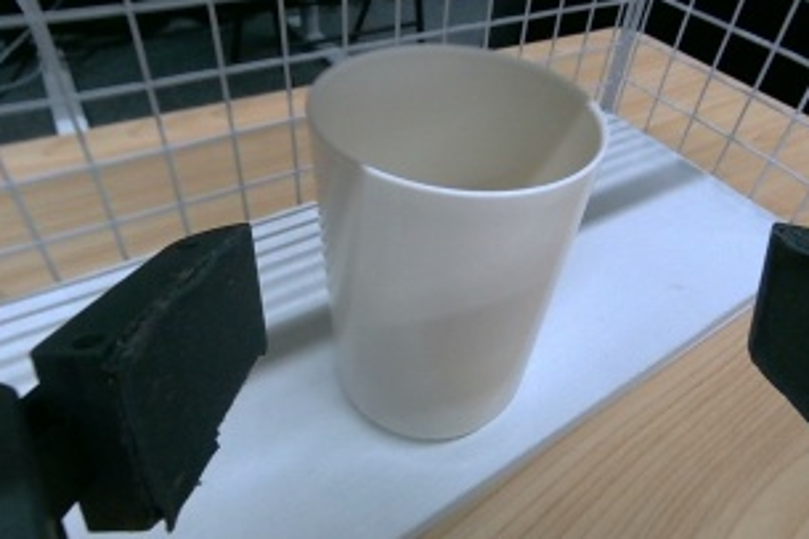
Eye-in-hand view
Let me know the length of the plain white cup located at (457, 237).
11.4 centimetres
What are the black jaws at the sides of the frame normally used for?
They're used to grip and hold objects so they can be picked up or moved.
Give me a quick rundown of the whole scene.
A plain off-white cylindrical container stands upright on a flat white surface, with black gripper fingers on either side. There's a wire mesh behind it and light wood-grain surface around it. The background beyond the mesh is dark.
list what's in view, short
Off-white cup, black gripper fingers, white board, wire mesh, wood-grain surface
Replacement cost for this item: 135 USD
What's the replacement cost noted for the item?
135 USD
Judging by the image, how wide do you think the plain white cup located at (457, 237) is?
6.3 centimetres
